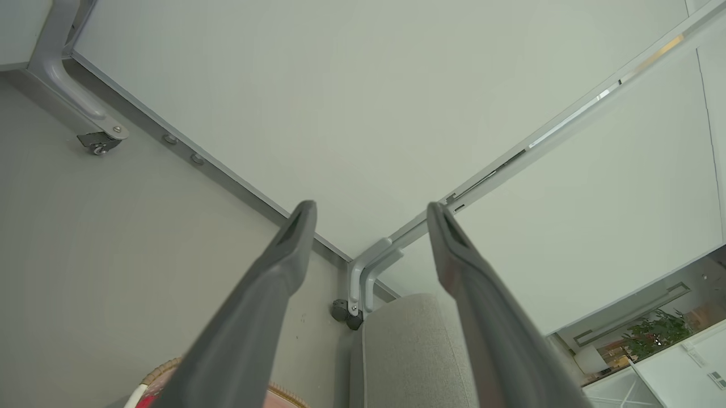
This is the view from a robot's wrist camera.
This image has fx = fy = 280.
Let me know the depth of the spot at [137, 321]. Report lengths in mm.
467 mm
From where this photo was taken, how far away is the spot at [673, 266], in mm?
1095 mm
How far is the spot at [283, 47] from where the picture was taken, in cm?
62.2 cm
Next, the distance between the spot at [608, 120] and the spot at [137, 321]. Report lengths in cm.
119.9 cm
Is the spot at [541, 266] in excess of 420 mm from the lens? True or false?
true
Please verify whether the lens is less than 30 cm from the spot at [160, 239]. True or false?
false
